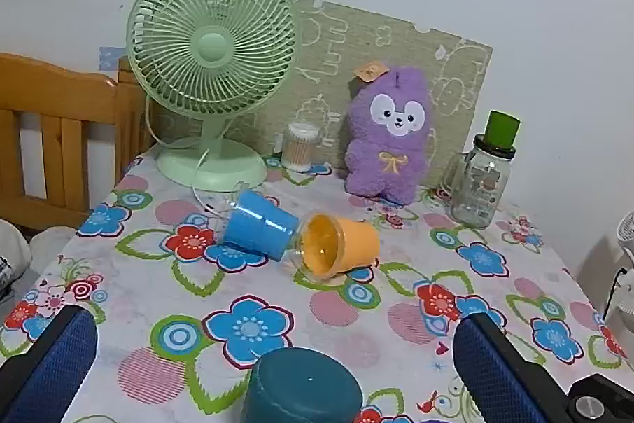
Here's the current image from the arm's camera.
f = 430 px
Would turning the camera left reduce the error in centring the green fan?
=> yes
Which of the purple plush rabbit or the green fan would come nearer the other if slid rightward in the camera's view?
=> the green fan
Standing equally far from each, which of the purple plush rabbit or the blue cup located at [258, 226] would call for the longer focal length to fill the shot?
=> the blue cup
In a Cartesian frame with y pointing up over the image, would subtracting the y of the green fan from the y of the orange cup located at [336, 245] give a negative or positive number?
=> negative
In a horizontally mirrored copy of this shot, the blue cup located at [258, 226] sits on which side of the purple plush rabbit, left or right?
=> right
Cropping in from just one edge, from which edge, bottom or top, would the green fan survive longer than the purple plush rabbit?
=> bottom
